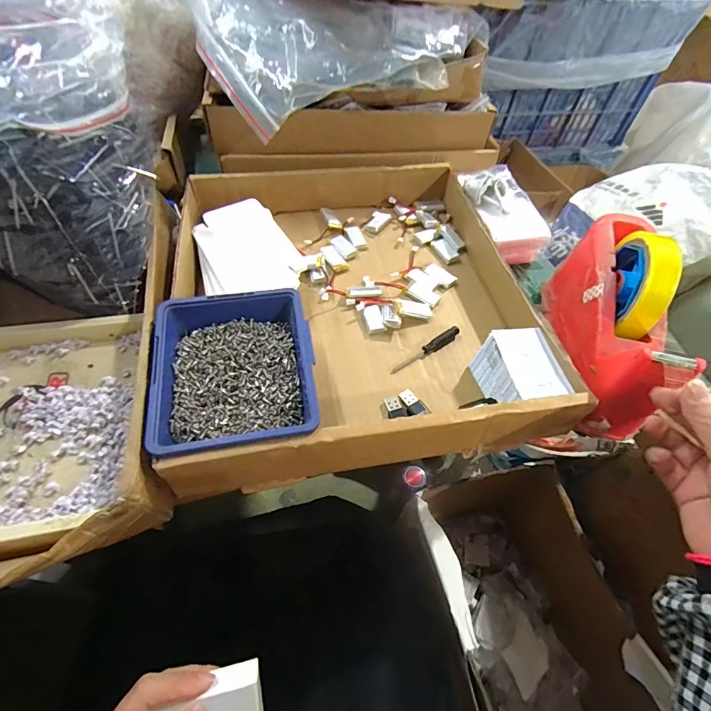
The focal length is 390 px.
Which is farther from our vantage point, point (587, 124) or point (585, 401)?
point (587, 124)

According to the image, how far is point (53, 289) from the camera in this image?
35.9 centimetres

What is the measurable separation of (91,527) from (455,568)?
0.55 metres

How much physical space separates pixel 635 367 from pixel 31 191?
0.48 m

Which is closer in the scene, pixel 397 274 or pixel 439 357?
pixel 439 357

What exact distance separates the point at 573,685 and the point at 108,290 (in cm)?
84.0

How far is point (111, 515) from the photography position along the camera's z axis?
0.26 metres

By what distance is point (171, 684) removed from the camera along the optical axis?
0.838 feet

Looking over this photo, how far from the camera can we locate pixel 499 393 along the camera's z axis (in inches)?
13.79

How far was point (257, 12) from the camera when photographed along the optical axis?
0.44 metres

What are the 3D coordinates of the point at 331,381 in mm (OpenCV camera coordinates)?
(-23, 25, 374)

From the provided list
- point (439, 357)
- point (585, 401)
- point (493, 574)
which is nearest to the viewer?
point (585, 401)

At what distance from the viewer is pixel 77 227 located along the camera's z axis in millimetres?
327

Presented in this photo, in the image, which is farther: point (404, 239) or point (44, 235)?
point (404, 239)

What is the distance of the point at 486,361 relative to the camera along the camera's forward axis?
0.37 metres

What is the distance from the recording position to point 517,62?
1.11m

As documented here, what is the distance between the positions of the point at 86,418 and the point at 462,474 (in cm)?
60.5

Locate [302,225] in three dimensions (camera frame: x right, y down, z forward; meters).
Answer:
(-0.070, -0.173, 0.519)

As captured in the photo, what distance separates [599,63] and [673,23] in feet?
0.67

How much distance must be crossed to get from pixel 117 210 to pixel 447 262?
35.3 cm

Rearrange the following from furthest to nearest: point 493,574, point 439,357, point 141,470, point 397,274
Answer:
point 493,574 > point 397,274 > point 439,357 > point 141,470

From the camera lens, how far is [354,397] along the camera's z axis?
366 millimetres

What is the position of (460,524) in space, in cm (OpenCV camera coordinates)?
(24.8, 39.8, 91.7)
